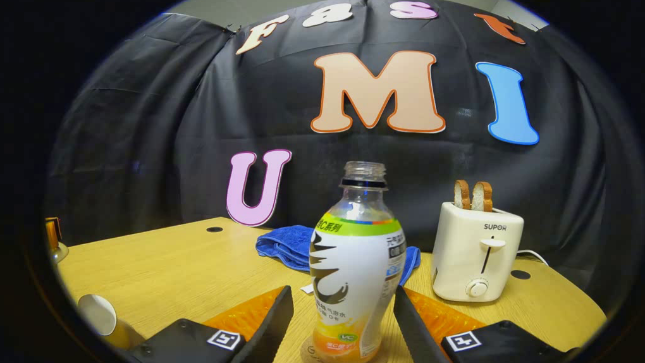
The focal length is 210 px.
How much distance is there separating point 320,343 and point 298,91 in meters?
0.68

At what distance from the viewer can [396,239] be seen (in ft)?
0.31

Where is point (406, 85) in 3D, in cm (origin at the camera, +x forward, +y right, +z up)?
(43.4, 20.2, 29.1)

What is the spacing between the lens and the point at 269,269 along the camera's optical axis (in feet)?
1.10

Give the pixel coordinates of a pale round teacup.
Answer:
[98, 315]

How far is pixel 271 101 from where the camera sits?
636 millimetres

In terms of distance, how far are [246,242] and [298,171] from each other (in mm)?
275

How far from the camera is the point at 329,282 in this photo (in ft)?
0.30

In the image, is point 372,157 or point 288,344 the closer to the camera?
point 288,344

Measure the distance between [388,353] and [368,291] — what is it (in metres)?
0.14

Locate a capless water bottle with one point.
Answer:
[355,269]

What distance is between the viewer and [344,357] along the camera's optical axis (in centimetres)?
9.5

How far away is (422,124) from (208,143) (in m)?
0.77

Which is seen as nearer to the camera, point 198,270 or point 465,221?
point 465,221

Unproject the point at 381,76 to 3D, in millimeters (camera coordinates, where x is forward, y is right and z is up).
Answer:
(465, 147, 330)

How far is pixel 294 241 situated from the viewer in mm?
441

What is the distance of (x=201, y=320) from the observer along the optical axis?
6.30 inches

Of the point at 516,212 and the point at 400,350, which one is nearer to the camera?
the point at 400,350

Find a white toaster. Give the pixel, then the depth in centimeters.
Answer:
(477,259), 17.9 centimeters

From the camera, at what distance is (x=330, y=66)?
1.766ft
